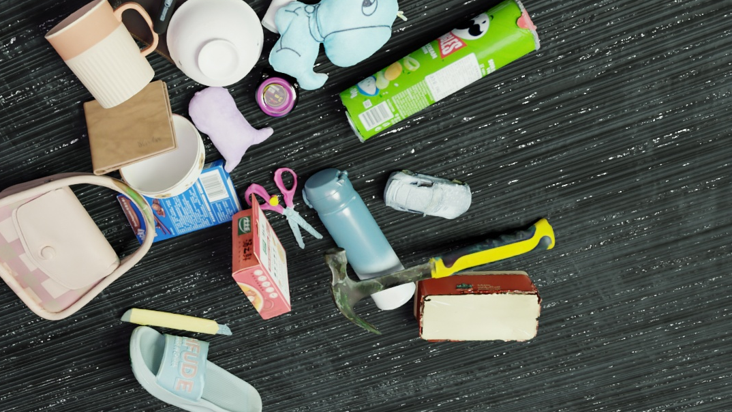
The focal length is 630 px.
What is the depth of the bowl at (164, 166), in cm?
82.0
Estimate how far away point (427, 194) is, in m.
0.837
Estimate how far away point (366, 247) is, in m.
0.837
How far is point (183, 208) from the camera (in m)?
0.863
